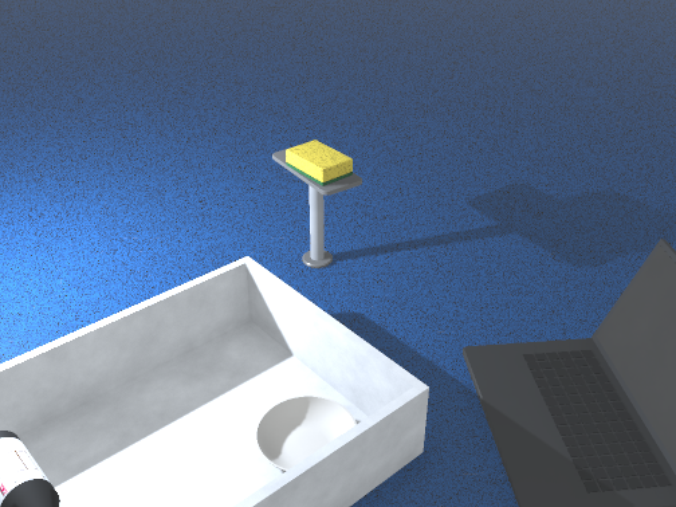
The laptop at (628, 403): more than 540 millimetres from the lens or not? Return a boolean. -> true
Could you work out the distance between the bowl at (299, 428) and the bottle at (18, 490)? Measure in millimetres. -> 374 millimetres
From this vantage point, how far off is the bottle at (18, 490)? Measure in millimetres. -> 771 millimetres
the depth at the sponge at (319, 162)? Measure in millimetres. -> 1210 millimetres
Looking at this photo, what's the depth of the spot at (234, 345)? Measure in millimetres. -> 1167 millimetres
Is the bowl at (299, 428) more distant from the camera than 500 millimetres? Return a boolean. -> true
Depth estimate for the spot at (34, 433), please. Measure in millimetres. -> 1010 millimetres
